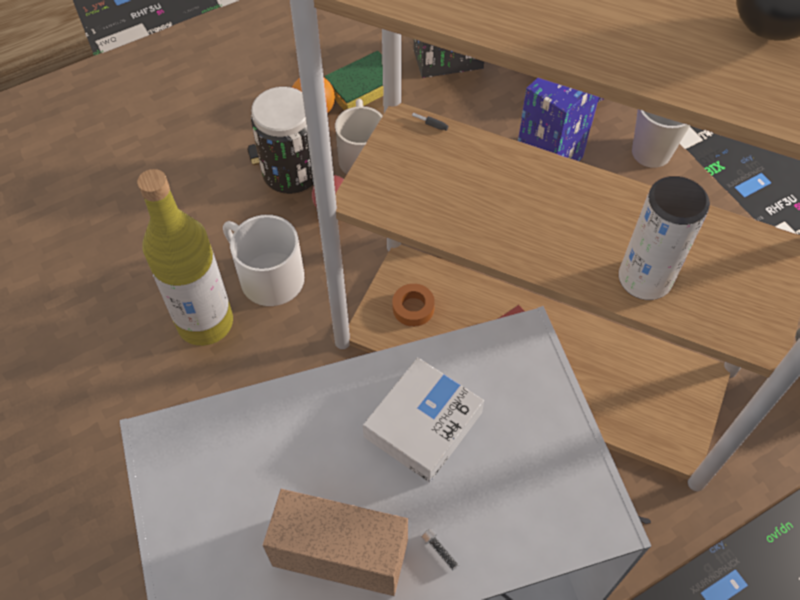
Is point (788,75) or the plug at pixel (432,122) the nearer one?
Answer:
point (788,75)
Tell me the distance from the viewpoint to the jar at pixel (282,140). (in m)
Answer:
1.223 m
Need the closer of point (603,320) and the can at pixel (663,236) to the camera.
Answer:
the can at pixel (663,236)
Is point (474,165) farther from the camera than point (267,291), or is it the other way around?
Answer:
point (267,291)
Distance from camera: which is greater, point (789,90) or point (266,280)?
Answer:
point (266,280)
